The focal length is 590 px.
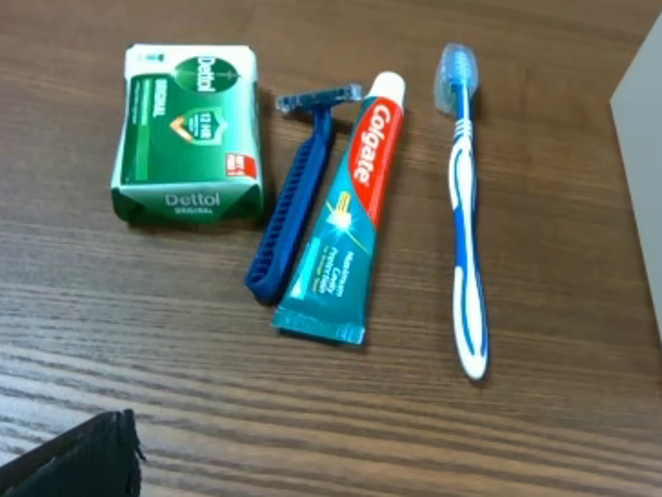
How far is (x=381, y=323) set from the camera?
24.0cm

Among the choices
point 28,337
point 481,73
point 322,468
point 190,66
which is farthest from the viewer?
point 481,73

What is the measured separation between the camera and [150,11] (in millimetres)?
341

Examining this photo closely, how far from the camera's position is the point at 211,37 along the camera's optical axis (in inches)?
13.13

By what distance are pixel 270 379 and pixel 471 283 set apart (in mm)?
87

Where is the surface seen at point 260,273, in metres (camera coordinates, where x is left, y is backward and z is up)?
(0.026, -0.237, -0.010)

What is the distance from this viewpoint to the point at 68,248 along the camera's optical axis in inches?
9.87

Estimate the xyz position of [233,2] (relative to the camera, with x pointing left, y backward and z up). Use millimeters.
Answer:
(56, -353, 143)

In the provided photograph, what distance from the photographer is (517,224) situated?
0.896 feet

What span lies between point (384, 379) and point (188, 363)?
7.2 centimetres

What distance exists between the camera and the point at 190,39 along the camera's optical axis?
331mm

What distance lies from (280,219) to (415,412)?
0.312ft

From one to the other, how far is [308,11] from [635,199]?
0.218m

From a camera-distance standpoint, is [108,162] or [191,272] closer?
[191,272]

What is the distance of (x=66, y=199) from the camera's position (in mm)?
265

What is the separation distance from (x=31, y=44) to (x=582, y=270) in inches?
11.53

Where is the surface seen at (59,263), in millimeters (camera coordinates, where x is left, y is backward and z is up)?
(103, -247, -5)

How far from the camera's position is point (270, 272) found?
237 millimetres

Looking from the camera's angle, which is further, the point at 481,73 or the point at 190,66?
the point at 481,73

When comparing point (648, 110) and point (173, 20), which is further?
point (173, 20)

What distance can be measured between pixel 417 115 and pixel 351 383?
0.503 feet

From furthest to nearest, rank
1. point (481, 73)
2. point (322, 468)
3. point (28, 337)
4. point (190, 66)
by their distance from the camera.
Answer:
point (481, 73), point (190, 66), point (28, 337), point (322, 468)

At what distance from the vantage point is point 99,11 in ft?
1.104
